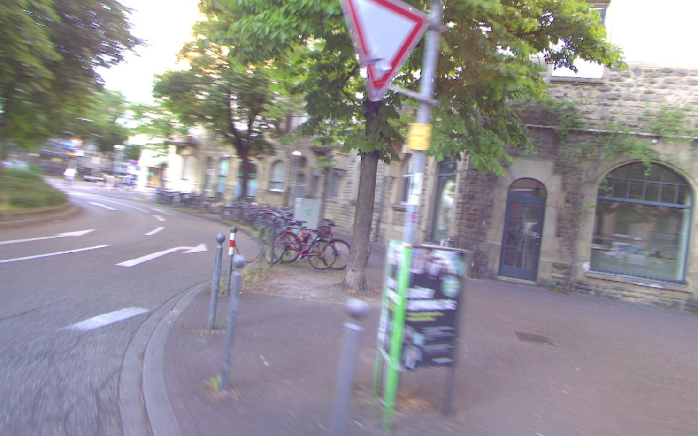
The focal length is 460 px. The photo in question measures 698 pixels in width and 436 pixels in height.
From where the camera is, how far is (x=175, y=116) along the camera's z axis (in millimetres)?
33107

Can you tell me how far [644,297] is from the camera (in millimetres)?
11185

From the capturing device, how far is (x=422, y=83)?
3532 millimetres

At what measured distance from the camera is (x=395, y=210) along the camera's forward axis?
1809cm

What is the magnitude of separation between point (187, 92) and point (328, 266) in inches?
671

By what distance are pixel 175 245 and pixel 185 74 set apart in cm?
1464

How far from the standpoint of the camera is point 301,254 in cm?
1051

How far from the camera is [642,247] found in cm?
1560

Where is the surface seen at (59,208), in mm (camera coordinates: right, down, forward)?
(-9660, -303, 15890)

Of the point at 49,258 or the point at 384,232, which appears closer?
the point at 49,258

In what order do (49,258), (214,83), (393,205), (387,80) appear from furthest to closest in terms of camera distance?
(214,83)
(393,205)
(49,258)
(387,80)

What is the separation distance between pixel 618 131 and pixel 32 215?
15741mm

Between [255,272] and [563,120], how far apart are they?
8218 mm

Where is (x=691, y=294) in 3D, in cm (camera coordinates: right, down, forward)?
(823, 177, 1087)

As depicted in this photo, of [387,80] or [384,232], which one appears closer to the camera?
[387,80]

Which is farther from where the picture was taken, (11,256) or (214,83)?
(214,83)

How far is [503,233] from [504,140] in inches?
219

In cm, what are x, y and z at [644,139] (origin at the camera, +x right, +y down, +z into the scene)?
(731, -187, 1113)

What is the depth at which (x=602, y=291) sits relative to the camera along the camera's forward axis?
11.4 meters

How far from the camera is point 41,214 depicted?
1389cm

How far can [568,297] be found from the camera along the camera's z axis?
10979mm

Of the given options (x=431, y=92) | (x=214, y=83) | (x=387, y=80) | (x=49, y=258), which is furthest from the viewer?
(x=214, y=83)

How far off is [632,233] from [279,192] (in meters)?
20.8
